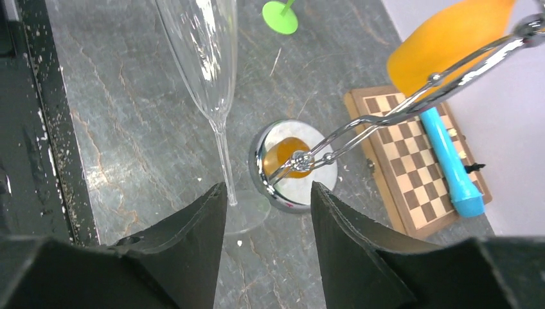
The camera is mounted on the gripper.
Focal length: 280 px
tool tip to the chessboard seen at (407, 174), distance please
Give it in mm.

roughly 434 millimeters

